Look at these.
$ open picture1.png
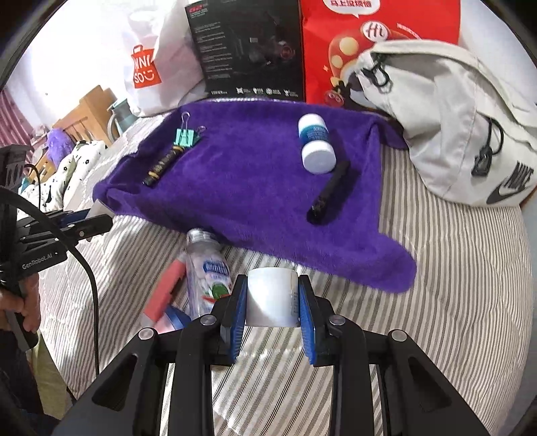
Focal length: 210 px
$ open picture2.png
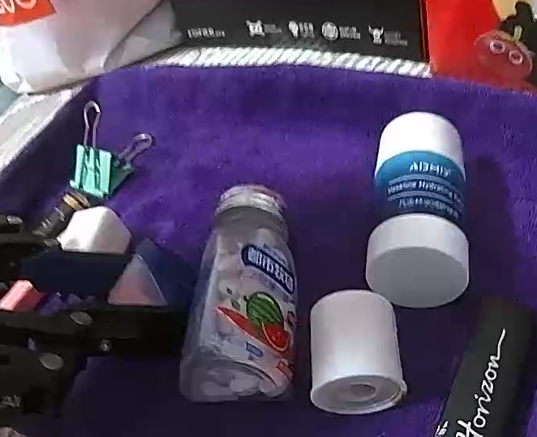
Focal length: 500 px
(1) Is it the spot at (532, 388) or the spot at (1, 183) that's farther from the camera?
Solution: spot at (1, 183)
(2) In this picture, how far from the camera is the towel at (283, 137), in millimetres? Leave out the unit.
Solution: 268
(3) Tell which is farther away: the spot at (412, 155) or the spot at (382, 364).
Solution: spot at (412, 155)
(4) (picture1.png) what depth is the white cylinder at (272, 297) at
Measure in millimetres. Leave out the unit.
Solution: 99
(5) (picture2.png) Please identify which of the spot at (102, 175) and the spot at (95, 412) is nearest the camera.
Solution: spot at (95, 412)
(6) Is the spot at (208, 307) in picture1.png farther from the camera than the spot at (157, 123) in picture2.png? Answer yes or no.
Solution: No.
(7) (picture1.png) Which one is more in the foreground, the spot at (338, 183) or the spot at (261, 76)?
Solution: spot at (338, 183)
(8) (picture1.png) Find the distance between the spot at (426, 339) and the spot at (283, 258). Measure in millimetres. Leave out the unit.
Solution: 157
